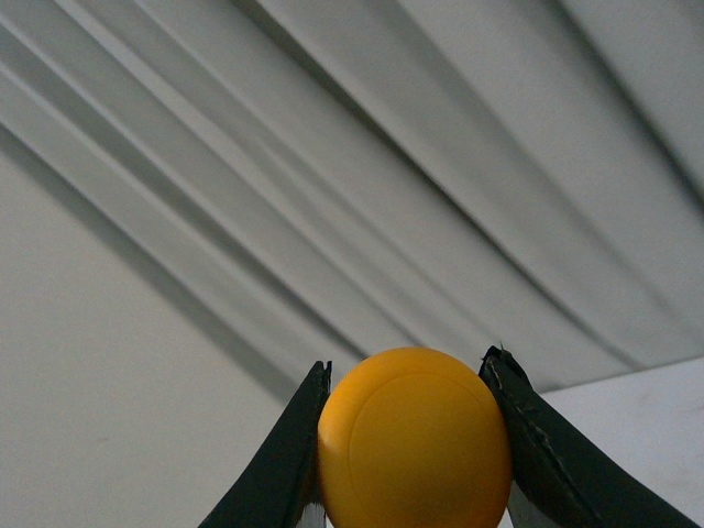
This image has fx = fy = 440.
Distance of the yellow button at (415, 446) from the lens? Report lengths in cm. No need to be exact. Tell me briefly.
Approximately 7 centimetres.
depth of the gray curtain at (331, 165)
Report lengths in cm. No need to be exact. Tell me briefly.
Roughly 50 centimetres.
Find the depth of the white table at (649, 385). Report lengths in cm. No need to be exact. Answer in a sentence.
It's 50 centimetres away.
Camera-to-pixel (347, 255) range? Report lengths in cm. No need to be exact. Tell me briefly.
Estimated at 60 centimetres.
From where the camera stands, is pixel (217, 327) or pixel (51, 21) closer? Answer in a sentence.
I'd say pixel (51, 21).
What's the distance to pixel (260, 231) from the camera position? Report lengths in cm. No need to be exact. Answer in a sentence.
It's about 65 centimetres away.
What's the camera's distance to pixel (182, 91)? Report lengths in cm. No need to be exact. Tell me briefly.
Depth: 53 centimetres.
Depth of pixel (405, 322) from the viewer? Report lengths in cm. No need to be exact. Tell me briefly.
64 centimetres or so.
